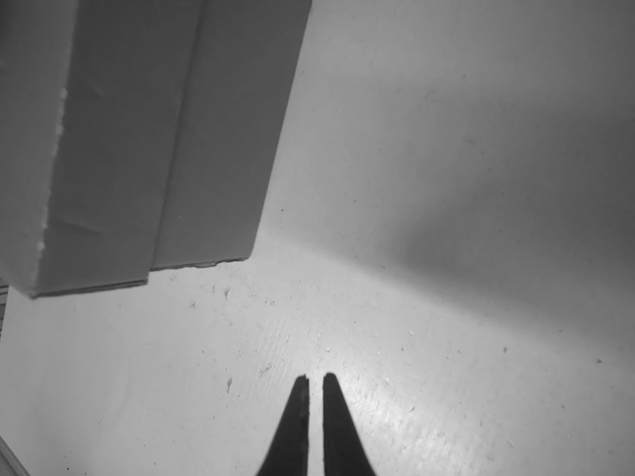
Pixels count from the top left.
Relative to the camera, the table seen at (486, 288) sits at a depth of 0.138 metres.
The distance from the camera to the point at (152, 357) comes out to 0.230 metres.
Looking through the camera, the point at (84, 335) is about 0.267 metres away.
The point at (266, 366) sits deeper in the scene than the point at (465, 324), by 0.046 metres.
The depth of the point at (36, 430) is 0.298 metres.
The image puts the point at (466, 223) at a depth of 0.142 metres.
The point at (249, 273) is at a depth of 0.193 metres.
